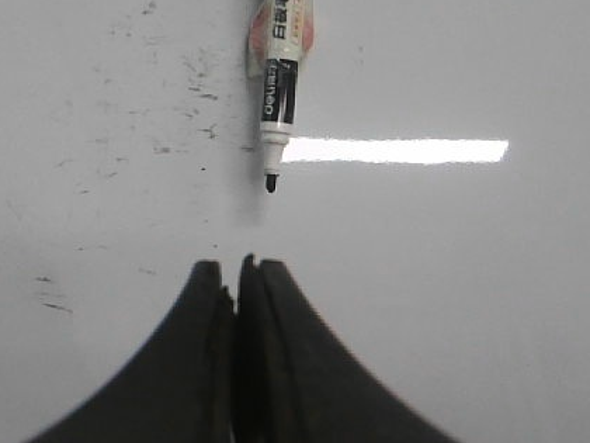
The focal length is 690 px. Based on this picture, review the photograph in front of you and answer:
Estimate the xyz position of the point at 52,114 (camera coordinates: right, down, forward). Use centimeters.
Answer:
(-11.3, -5.0, 31.2)

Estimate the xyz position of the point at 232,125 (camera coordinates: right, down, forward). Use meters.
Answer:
(-0.029, -0.045, 0.321)

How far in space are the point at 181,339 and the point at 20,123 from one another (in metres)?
0.252

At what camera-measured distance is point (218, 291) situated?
0.372 ft

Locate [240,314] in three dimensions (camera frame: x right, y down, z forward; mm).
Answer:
(-9, 16, 122)

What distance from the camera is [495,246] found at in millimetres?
334

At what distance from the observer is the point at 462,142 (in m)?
0.330

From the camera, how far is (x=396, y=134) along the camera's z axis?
327mm

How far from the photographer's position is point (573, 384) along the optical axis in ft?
1.114

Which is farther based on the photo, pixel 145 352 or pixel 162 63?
pixel 162 63

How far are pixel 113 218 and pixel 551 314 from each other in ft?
0.683

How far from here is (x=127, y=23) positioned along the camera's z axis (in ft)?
1.029

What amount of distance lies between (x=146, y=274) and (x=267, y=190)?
70 millimetres

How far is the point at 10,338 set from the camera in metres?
0.315

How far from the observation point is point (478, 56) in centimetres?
32.9

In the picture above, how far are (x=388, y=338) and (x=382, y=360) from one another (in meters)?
0.010

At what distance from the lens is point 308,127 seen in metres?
0.323

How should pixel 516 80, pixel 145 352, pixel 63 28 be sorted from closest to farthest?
pixel 145 352 < pixel 63 28 < pixel 516 80

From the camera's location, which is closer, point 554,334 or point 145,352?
point 145,352

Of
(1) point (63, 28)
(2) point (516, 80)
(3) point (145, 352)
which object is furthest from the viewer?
(2) point (516, 80)

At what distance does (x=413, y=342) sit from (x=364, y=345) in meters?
0.023

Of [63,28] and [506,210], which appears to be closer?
[63,28]

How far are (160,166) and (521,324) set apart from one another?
0.600 feet
